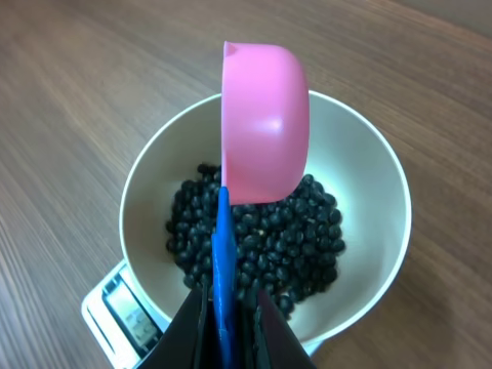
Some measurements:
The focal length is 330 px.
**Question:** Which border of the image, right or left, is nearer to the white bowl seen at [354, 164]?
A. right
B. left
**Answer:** A

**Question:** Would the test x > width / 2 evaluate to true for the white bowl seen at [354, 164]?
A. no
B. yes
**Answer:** B

